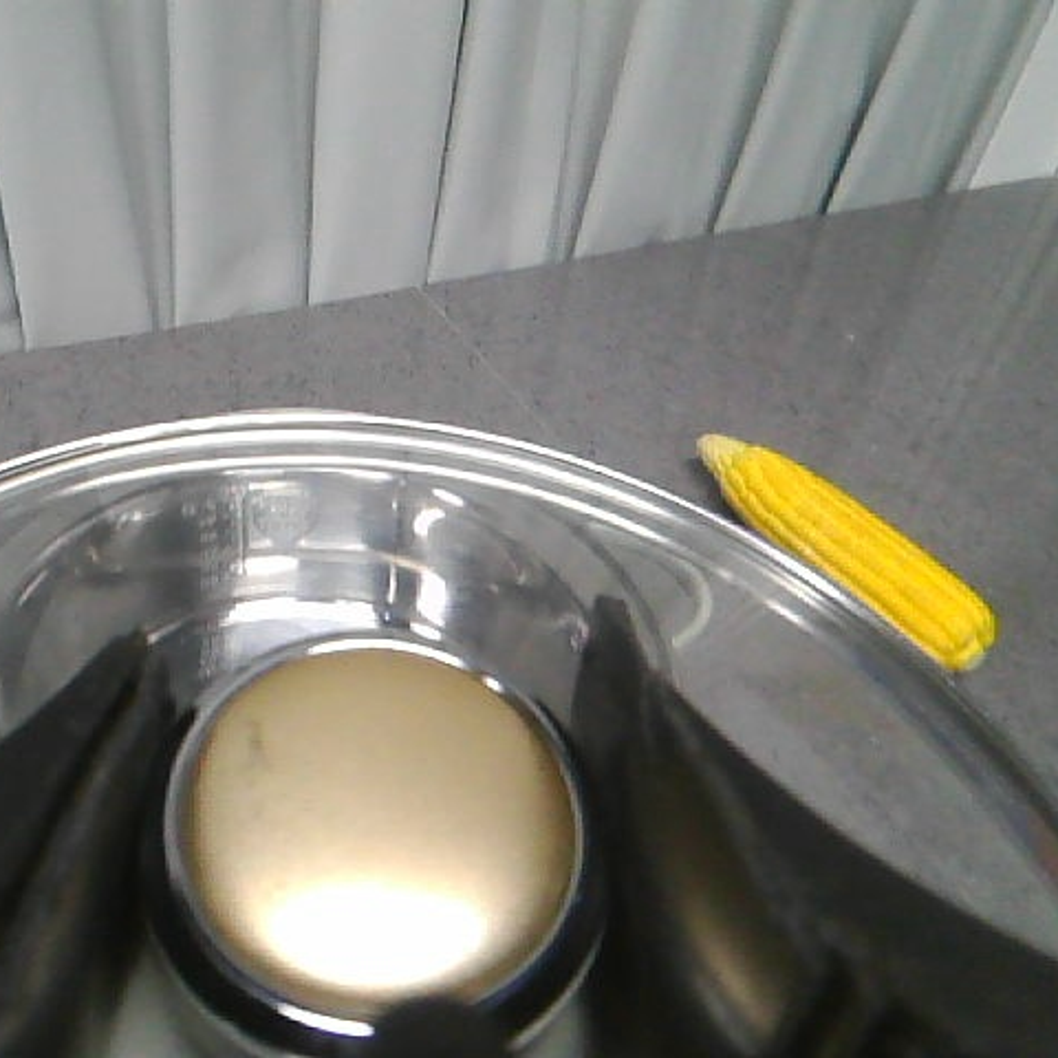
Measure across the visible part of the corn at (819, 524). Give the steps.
Physical size ≈ 18.0 cm
Edge pixels: (702, 439), (987, 646)
Size in pixels = √((987 - 702)² + (646 - 439)²) = 352 px
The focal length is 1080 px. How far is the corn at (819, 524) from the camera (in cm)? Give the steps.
Depth = focal length × physical size / size in pixels = 1080 × 18.0 / 352 = 55.2 cm
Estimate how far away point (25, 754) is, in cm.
8.9
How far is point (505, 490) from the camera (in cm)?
18.4
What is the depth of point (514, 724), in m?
0.107
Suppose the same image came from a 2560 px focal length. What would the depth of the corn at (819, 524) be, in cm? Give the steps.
Depth = focal length × physical size / size in pixels = 2560 × 18.0 / 352 = 130.9 cm
